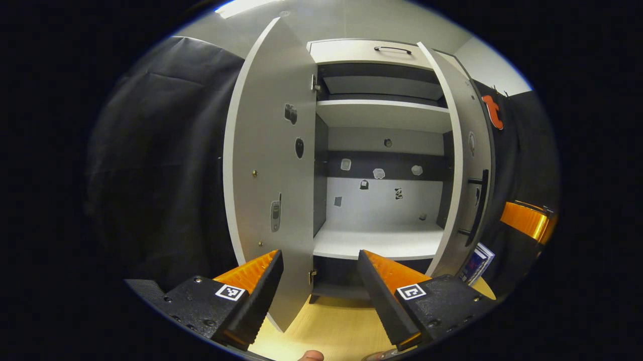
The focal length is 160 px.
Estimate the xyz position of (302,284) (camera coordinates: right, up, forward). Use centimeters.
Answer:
(-4.7, -29.4, 33.2)

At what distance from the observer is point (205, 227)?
1.744ft

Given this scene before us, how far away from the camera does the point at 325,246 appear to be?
43.9cm

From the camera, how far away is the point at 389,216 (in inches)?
24.41

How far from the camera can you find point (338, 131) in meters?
0.63

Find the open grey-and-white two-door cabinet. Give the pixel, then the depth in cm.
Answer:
(382, 115), 44.0 cm

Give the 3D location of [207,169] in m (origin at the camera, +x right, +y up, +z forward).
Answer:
(-0.470, 0.060, 0.540)

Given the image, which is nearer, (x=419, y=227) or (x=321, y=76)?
(x=321, y=76)

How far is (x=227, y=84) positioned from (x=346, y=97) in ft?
1.88

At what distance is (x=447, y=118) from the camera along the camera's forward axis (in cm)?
34.2

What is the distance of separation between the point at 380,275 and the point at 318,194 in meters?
0.43

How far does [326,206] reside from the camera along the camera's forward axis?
68.6 centimetres

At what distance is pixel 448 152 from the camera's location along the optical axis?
1.574 ft

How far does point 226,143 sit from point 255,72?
10.0cm

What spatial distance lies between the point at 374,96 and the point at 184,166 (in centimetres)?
82.5

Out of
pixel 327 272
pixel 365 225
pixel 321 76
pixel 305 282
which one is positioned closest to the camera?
pixel 305 282

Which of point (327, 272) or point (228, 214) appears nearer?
point (228, 214)

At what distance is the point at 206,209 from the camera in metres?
0.54
